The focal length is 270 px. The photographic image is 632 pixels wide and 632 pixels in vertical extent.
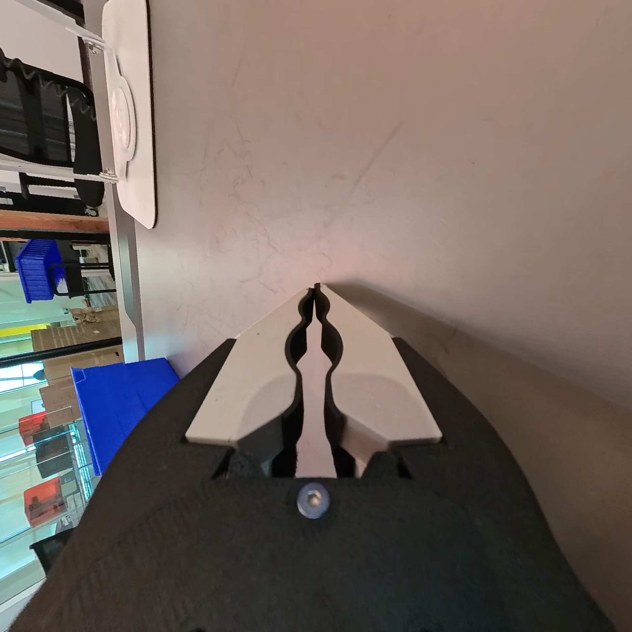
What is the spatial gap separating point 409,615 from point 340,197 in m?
0.140

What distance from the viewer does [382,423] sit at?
0.067m

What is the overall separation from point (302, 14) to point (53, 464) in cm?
617.0

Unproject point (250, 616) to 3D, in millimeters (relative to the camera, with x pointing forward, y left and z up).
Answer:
(37, 9, -42)

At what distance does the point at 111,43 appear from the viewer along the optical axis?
315 millimetres

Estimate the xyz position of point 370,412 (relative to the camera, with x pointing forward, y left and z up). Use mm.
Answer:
(69, -14, -25)

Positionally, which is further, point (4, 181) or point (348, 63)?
point (4, 181)

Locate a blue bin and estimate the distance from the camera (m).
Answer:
(126, 403), 0.300 m

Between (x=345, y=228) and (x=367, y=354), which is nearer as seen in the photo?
(x=367, y=354)

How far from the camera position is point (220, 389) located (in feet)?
0.248

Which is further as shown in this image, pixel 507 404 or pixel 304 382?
pixel 304 382

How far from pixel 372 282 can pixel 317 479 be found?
0.095m

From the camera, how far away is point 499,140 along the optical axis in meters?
0.087

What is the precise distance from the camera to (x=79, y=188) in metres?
1.568

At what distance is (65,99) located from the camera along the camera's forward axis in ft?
4.729

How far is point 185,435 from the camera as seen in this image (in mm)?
64

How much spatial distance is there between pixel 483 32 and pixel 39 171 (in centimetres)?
66.3

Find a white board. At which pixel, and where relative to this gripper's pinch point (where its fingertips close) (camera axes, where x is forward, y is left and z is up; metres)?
(133, 113), offset (0.144, 0.204, 0.211)

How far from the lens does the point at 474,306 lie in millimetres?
100
